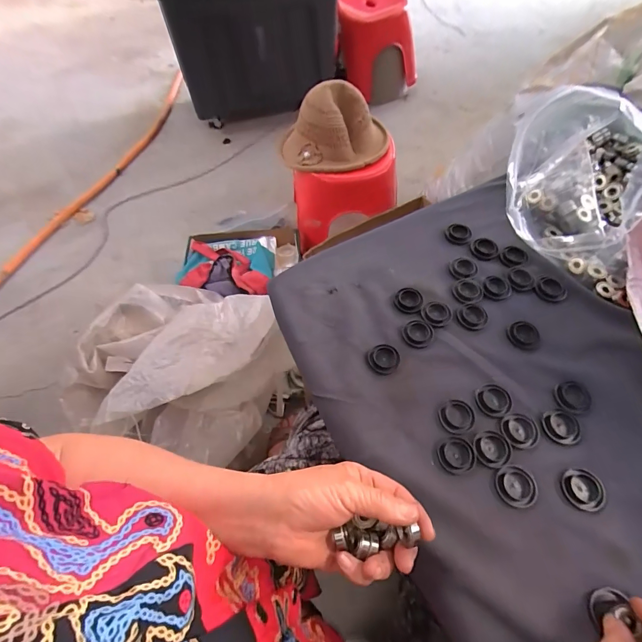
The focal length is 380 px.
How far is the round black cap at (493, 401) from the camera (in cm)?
37.3
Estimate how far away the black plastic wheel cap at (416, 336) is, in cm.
41.1
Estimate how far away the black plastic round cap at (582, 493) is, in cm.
32.6
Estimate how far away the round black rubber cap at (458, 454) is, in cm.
34.6
